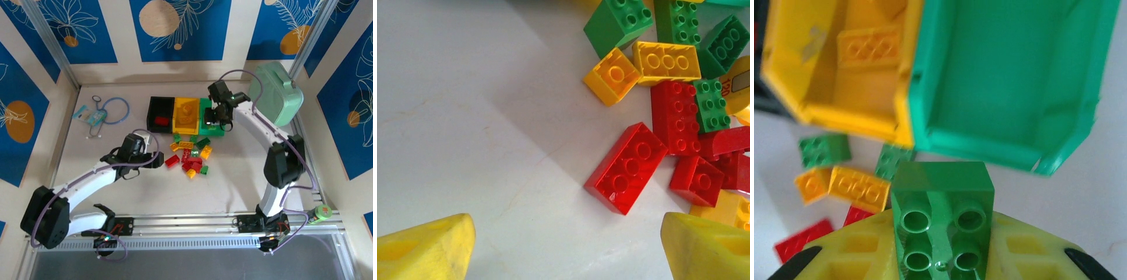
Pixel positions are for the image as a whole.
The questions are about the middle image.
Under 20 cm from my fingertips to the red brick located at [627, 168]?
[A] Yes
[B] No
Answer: A
